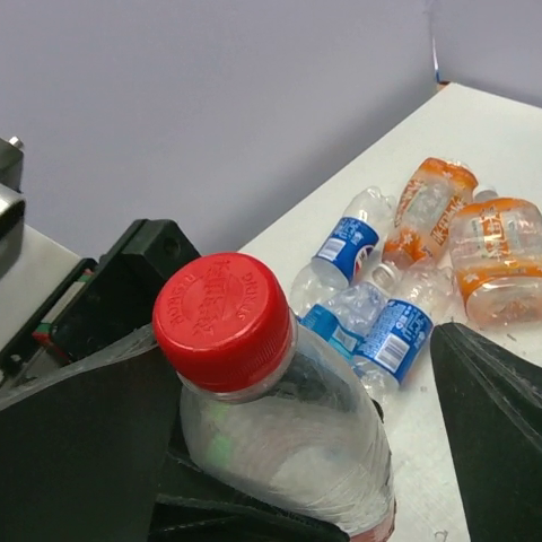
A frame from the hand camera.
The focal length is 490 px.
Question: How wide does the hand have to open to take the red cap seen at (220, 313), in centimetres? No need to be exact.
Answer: About 3 cm

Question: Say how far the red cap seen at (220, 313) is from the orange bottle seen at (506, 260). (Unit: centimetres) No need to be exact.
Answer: About 46 cm

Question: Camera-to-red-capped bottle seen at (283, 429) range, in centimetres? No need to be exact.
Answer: About 14 cm

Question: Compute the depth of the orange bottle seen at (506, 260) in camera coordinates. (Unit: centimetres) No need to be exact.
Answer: About 51 cm

